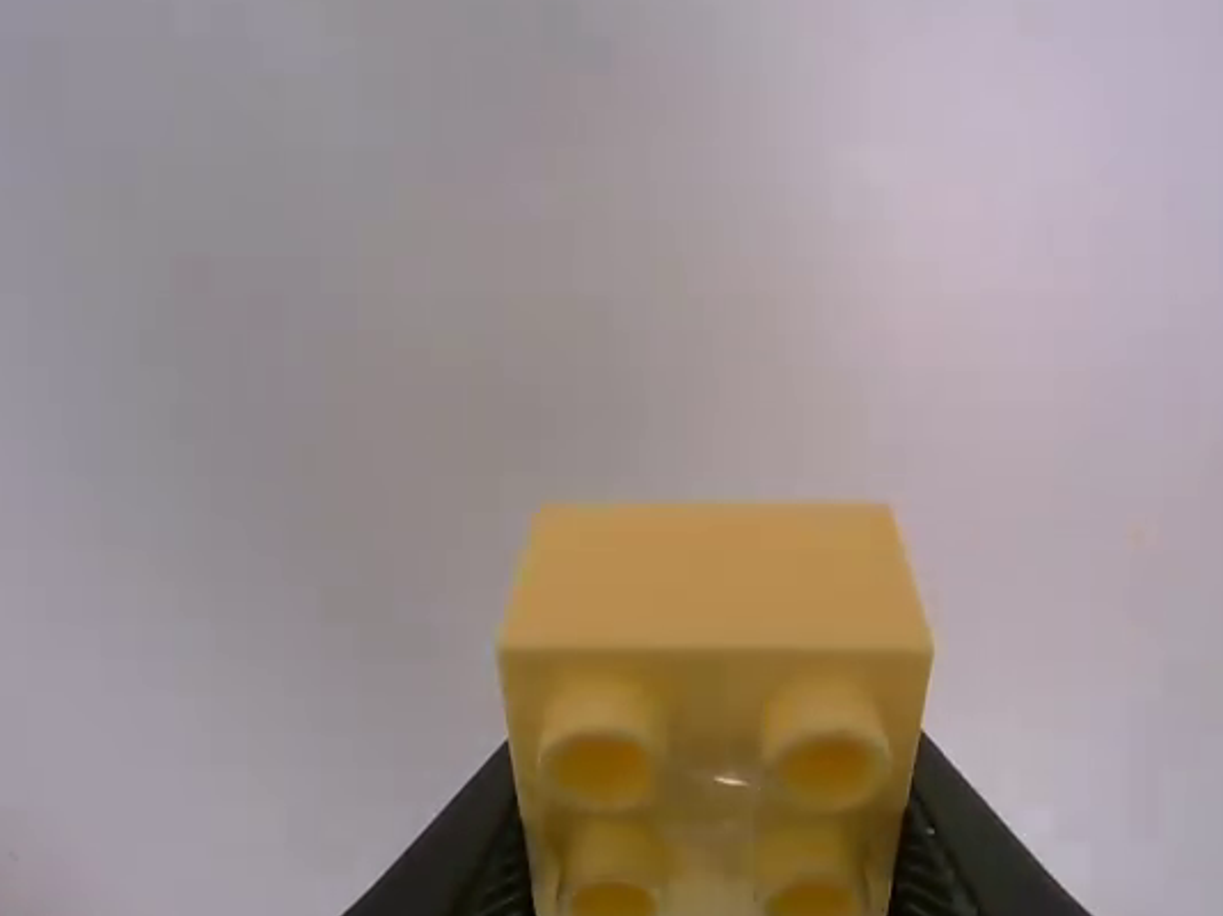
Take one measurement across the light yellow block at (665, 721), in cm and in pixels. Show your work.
Real size ≈ 3.1 cm
Edge pixels: (509, 721), (919, 721)
Apparent size = 919 − 509 = 410 px
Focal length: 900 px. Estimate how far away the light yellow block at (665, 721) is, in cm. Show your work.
Distance from the camera = focal length × real size ÷ apparent size = 900 × 3.1 ÷ 410 = 6.8 cm
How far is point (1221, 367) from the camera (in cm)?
15.9
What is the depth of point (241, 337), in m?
0.159
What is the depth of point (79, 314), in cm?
15.8
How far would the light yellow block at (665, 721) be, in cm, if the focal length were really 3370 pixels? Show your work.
Distance from the camera = focal length × real size ÷ apparent size = 3370 × 3.1 ÷ 410 = 25.5 cm
